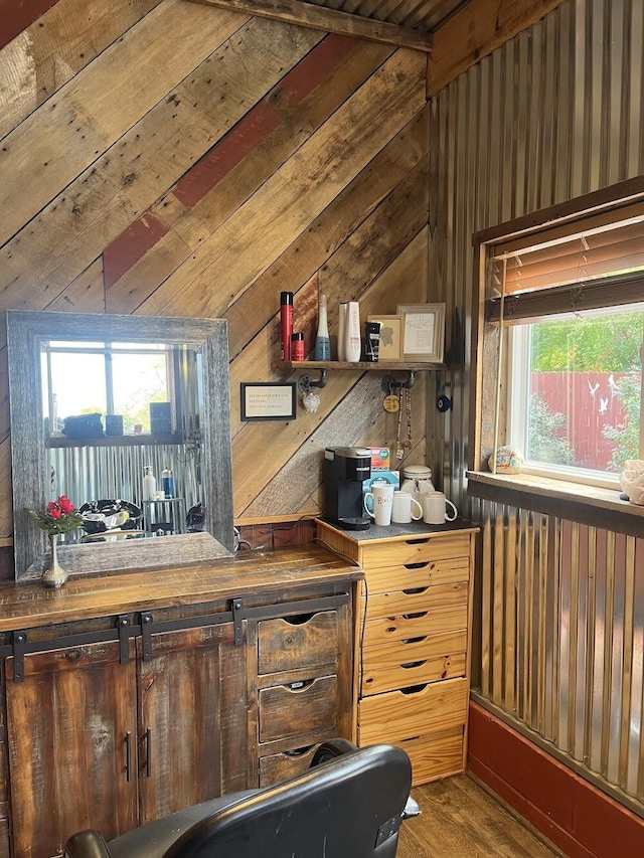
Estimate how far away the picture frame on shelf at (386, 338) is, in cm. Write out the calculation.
Opposite edges: (384, 315), (384, 361)
Actual size: about 19.8 cm
Size in pixels = 361 - 315 = 46 px
Focal length: about 630 px
Distance = focal length * actual size / size in pixels = 630 * 19.8 / 46 = 271.2 cm
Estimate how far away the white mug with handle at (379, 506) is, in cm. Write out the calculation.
Opposite edges: (383, 481), (378, 526)
Actual size: about 17.7 cm
Size in pixels = sqrt((383 - 378)^2 + (526 - 481)^2) = 45 px
Distance = focal length * actual size / size in pixels = 630 * 17.7 / 45 = 247.8 cm
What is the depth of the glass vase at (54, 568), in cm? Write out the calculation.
Opposite edges: (58, 534), (49, 587)
Actual size: about 18.0 cm
Size in pixels = sqrt((58 - 49)^2 + (587 - 534)^2) = 54 px
Distance = focal length * actual size / size in pixels = 630 * 18.0 / 54 = 210.0 cm
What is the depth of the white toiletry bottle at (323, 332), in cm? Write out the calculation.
Opposite edges: (322, 294), (322, 361)
Actual size: about 26.9 cm
Size in pixels = 361 - 294 = 67 px
Distance = focal length * actual size / size in pixels = 630 * 26.9 / 67 = 252.9 cm
